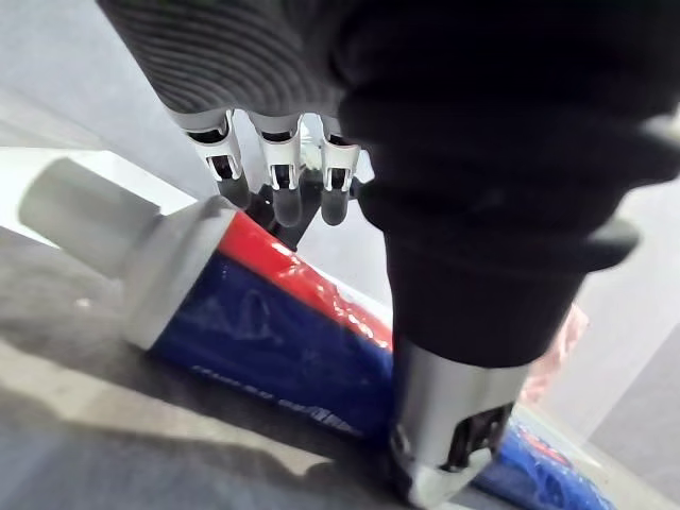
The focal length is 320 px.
Of the spot at pixel (257, 488) and the cap @ (74, 213), the more remote from the camera is the cap @ (74, 213).
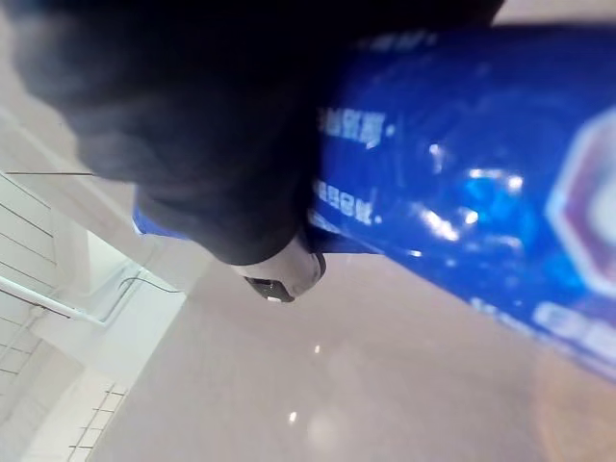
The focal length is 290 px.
Of the blue tube @ (461, 193) and the spot at pixel (317, 274), the more remote from the camera is the spot at pixel (317, 274).
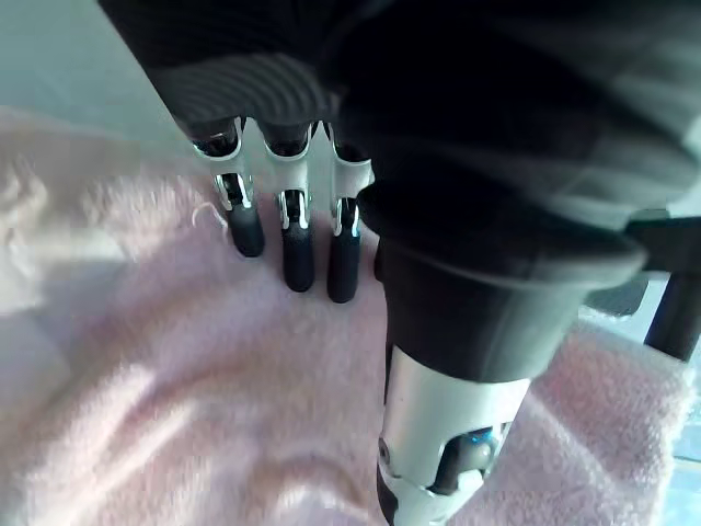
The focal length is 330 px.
Of the spot at pixel (680, 250) and the spot at pixel (214, 93), the more remote from the camera is the spot at pixel (680, 250).
